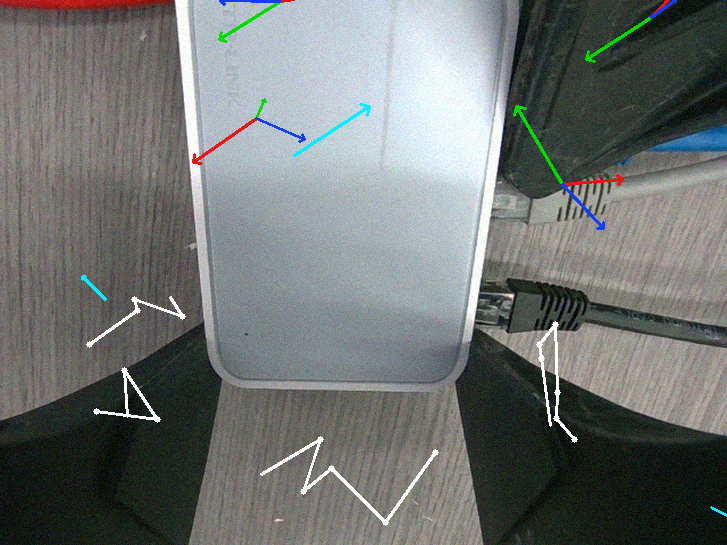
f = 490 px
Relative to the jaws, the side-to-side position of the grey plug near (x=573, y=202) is 64 mm right.
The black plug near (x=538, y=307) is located 59 mm from the end effector's fingertips.
